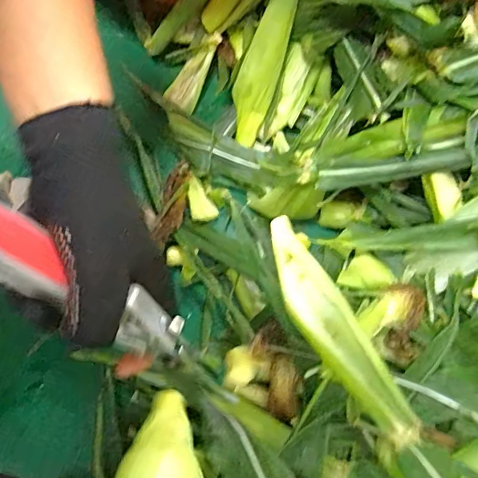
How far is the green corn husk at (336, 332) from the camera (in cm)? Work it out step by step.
Edges: (270, 225), (410, 445)
Actual size ≈ 21.5 cm
Size in the image = √((410 − 270)² + (445 − 225)²) = 261 px
Focal length ≈ 470 px
Depth = focal length × actual size / size in the image = 470 × 21.5 / 261 = 38.7 cm
